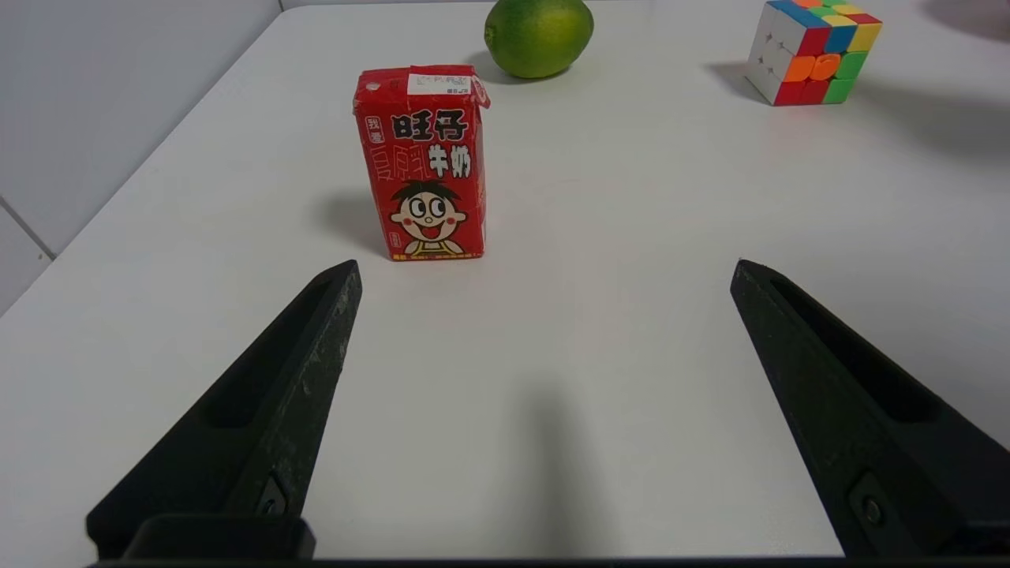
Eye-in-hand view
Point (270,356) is 10cm above the table.
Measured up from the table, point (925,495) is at 10cm.
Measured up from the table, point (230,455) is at 11cm.
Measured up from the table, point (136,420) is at 0cm.
